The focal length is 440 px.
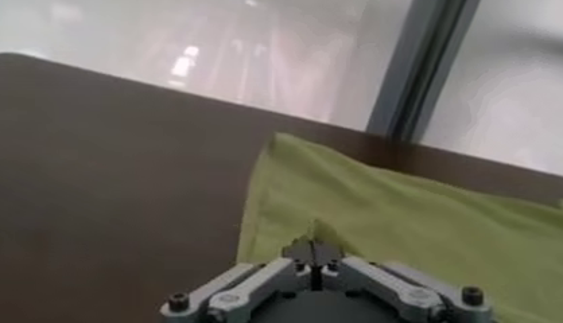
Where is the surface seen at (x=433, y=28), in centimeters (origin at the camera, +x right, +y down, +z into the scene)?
(23.0, -20.1, 65.6)

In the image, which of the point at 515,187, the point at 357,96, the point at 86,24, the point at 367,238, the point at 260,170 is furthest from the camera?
the point at 357,96

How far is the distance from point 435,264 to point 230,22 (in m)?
0.45

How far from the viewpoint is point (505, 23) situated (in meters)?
0.66

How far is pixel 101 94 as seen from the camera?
0.46m

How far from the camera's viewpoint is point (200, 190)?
36.7 cm

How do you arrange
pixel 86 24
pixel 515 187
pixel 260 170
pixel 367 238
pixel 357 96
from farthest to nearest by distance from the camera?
pixel 357 96, pixel 86 24, pixel 515 187, pixel 260 170, pixel 367 238

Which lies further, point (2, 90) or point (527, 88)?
point (527, 88)

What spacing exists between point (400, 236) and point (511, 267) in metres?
0.10

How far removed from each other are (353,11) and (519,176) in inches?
12.71

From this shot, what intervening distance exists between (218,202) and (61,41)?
1.428 feet

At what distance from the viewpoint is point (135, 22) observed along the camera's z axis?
0.63 m

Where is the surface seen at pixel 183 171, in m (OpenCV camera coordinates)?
(-0.083, 0.008, 0.384)

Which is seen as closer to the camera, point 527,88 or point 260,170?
point 260,170

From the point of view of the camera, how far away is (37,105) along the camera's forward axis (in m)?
0.42

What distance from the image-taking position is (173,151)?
40.6 centimetres

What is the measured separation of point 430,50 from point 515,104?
193 millimetres

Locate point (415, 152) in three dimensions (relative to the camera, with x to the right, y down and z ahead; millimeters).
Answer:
(158, -10, 515)

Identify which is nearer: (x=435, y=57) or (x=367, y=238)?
(x=367, y=238)

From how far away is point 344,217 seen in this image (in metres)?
0.38

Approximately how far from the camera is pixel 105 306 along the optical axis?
258 mm

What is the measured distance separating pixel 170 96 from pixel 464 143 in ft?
1.71

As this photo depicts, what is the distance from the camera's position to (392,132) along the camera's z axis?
73.6 centimetres
